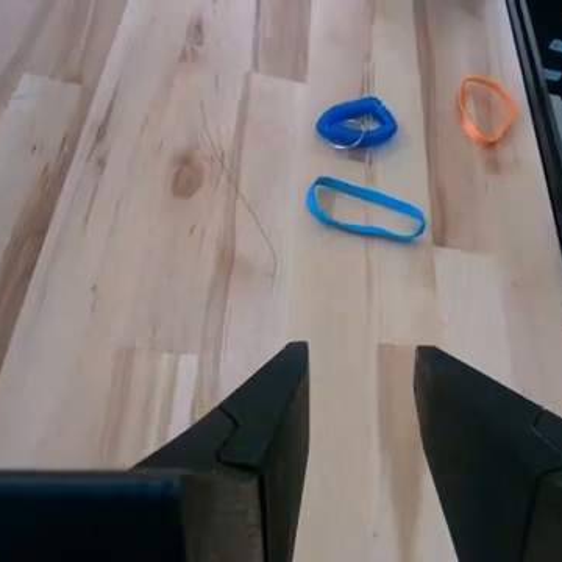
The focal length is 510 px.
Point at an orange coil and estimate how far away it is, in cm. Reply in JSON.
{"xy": [472, 131], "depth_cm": 37.3}
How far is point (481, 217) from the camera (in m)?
0.340
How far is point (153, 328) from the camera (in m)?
0.256
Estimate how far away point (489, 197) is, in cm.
35.0
